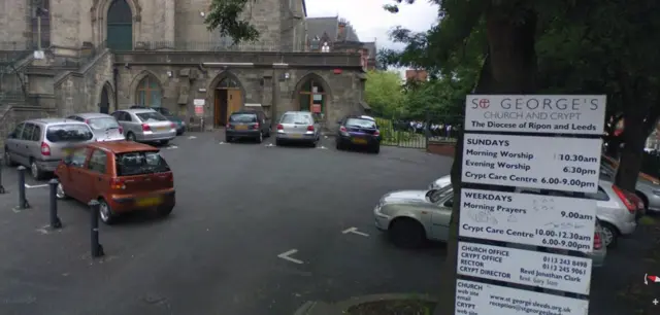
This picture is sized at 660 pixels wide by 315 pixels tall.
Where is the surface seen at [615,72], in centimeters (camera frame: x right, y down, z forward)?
(587, -175, 992)

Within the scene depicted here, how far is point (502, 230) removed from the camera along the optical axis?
374 centimetres

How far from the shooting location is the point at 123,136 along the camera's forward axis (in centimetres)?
1797

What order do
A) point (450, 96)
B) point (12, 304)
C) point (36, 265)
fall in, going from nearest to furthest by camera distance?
point (12, 304) < point (36, 265) < point (450, 96)

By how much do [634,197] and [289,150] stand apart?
13656 mm

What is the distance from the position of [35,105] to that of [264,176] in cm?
1479

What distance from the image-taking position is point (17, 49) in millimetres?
36812

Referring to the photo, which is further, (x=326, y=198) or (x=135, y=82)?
(x=135, y=82)

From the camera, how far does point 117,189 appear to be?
367 inches

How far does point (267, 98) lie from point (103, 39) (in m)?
15.4

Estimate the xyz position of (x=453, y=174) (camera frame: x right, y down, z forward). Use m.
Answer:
(1.27, 0.17, 4.95)

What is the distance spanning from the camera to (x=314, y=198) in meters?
12.7

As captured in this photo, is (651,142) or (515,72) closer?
(515,72)

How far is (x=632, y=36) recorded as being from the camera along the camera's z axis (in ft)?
12.5

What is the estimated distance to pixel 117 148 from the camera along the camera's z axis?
978 centimetres

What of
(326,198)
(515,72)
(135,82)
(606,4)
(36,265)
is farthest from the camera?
(135,82)

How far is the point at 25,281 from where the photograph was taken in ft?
22.2

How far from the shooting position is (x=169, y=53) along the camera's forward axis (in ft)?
100

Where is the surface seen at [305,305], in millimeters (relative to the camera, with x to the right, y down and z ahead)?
(-300, 1834, 5969)

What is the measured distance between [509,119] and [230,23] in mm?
5935

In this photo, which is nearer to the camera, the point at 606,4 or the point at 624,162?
the point at 606,4

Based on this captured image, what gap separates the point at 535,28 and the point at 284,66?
2578 centimetres

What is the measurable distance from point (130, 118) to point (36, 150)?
7578 mm
